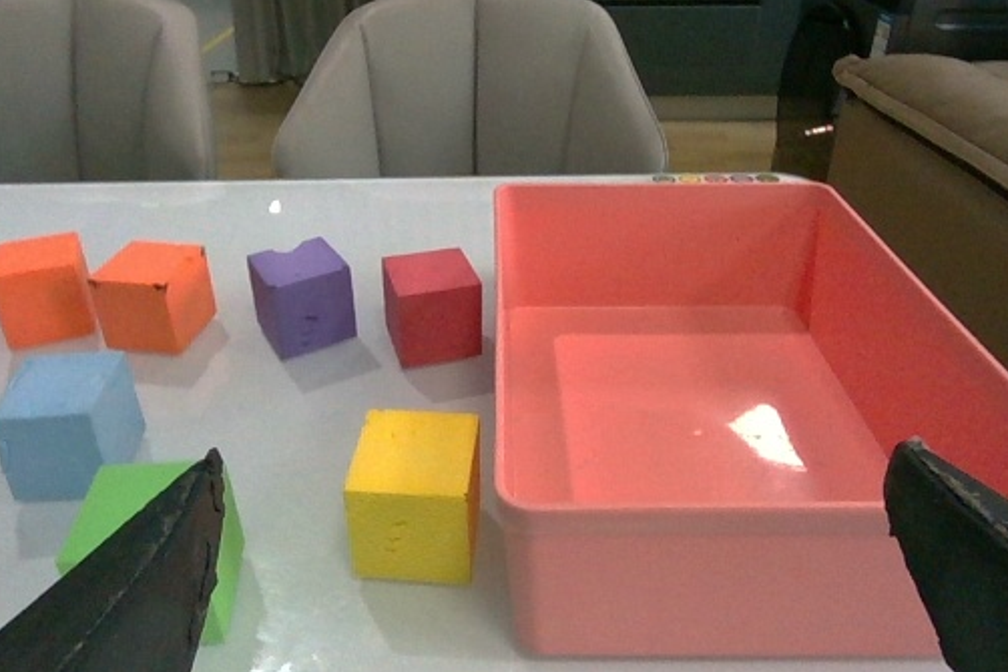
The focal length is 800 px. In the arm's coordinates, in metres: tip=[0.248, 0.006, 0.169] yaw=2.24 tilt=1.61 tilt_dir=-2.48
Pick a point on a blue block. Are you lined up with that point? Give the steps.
Blue block: pixel (65, 424)
Where the gripper would land, going straight down: below the image
Gap right in the image ≈ -0.228 m
Gap up in the image ≈ 0.273 m
Image right, in the arm's axes = (cos(yaw), sin(yaw)) = (cos(2.24), sin(2.24)) = (-0.620, 0.784)
Image up, in the arm's axes = (-sin(yaw), cos(yaw)) = (-0.784, -0.620)
Move = gap right × image right + gap up × image up = -0.228 × (-0.620, 0.784) + 0.273 × (-0.784, -0.620) = (-0.073, -0.348) m
Goal = tip + move = (0.248, 0.006) + (-0.073, -0.348) = (0.175, -0.342) m
Distance to move = √((-0.073)² + (-0.348)²) = 0.356 m
Lined up (within 0.02 m)? 0.356 ≥ 0.02, so no
